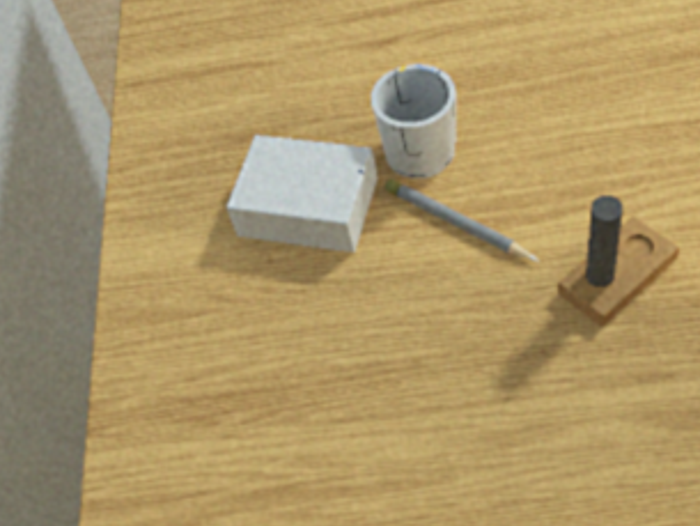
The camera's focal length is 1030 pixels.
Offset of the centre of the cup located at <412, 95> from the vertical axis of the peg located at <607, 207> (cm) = 14.9
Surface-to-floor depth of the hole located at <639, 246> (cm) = 0.3
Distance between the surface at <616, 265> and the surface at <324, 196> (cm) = 17.3
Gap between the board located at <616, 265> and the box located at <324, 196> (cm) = 12.3
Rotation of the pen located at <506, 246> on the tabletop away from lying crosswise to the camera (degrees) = 38
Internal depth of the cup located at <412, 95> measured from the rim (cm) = 4.5
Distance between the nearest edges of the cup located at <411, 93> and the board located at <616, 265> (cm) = 11.2
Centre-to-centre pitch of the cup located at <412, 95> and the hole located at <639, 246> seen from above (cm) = 15.4
